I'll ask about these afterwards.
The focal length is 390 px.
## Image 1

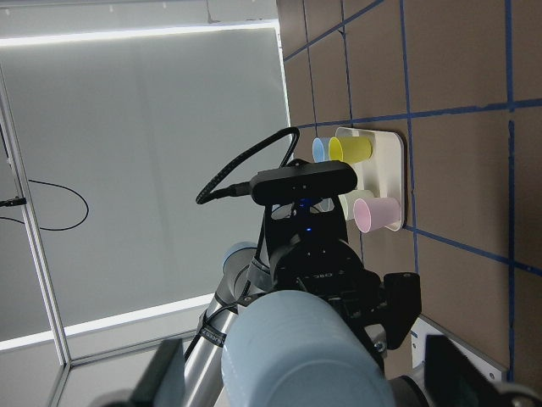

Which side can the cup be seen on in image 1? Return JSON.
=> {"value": "right"}
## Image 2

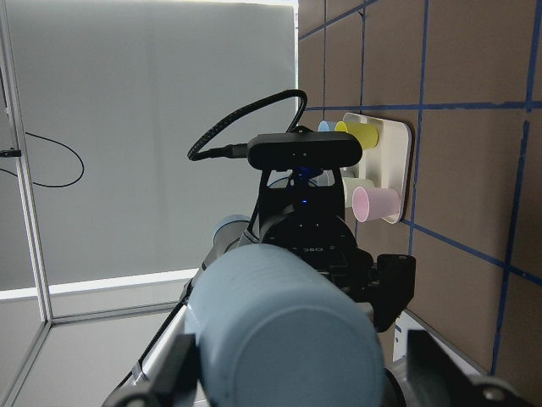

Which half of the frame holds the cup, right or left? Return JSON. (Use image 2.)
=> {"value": "right"}
